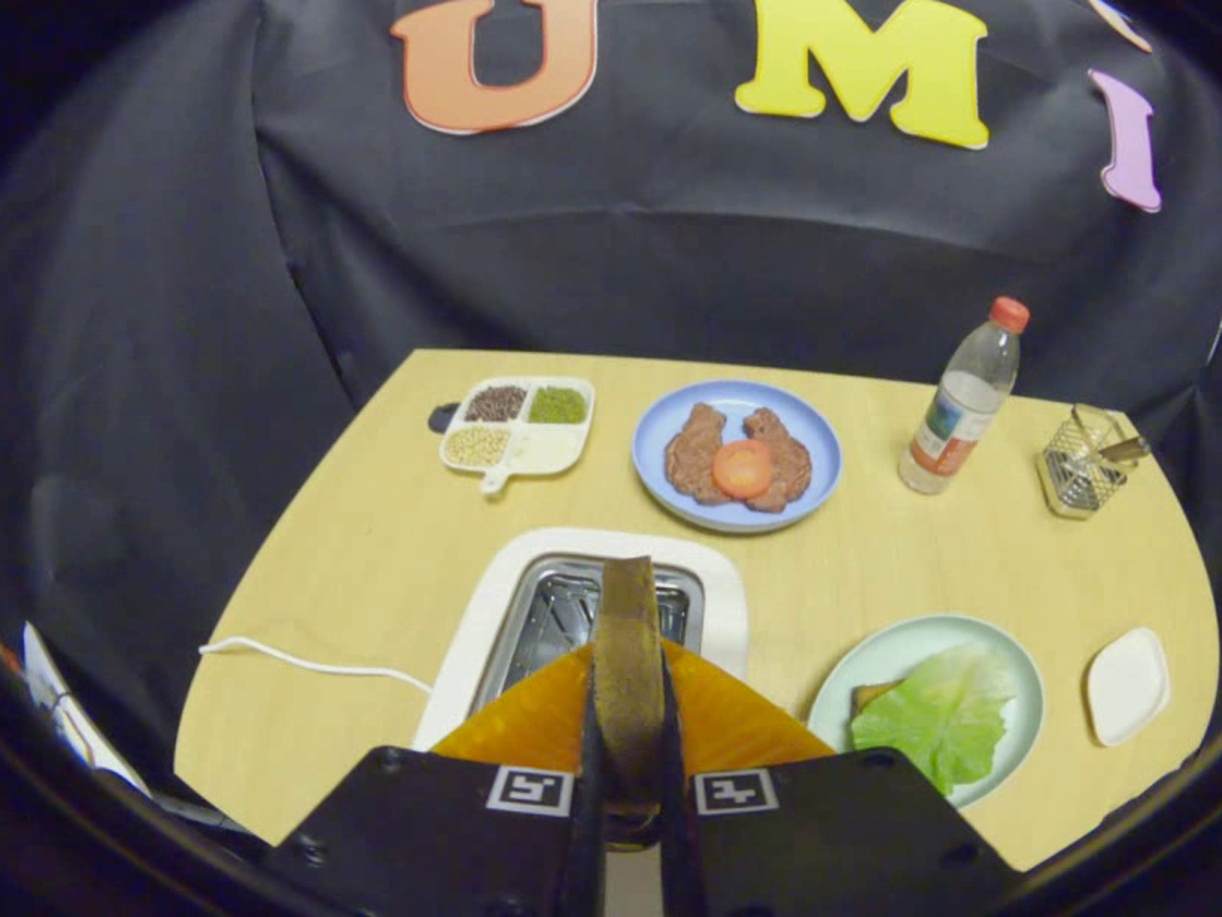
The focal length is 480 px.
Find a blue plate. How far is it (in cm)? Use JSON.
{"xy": [665, 413], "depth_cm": 50.4}
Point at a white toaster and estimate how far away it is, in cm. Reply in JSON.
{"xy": [717, 592], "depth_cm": 19.3}
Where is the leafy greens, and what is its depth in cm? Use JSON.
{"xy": [941, 711], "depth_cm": 22.9}
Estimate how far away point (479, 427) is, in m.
0.49
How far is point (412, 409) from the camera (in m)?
0.56
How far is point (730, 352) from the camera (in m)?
0.71
